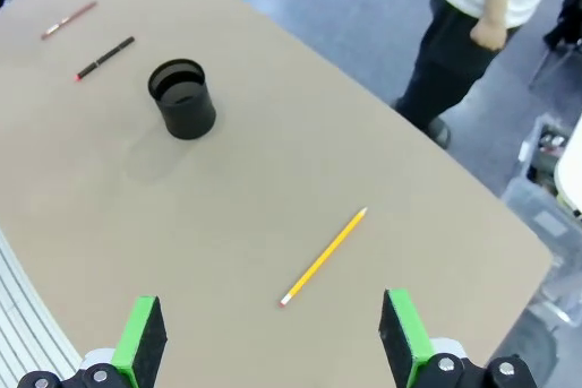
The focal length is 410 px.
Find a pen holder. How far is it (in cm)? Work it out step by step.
Position in the image: (177, 85)
Endpoints: (167, 63), (202, 135)
Size in the image = √((202 - 167)² + (135 - 63)²) = 80 px
Physical size ≈ 12.2 cm
Distance from the camera = focal length × physical size / size in the image = 410 × 12.2 / 80 = 62.5 cm
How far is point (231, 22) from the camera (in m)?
0.72
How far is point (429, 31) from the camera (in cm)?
101.7
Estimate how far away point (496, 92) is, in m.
1.73
